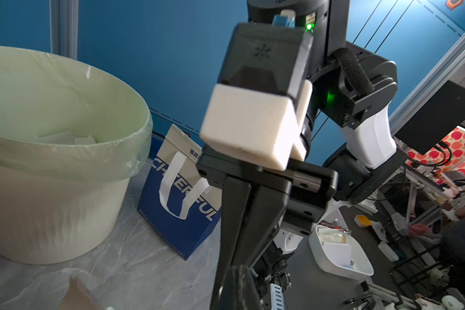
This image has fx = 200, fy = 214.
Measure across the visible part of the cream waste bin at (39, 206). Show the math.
True size: about 37.9 cm
Edges: (57, 55), (57, 262)
Size in the image = 262 - 55 = 207 px
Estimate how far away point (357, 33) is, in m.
0.548
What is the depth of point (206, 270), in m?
0.530
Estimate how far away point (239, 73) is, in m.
0.073
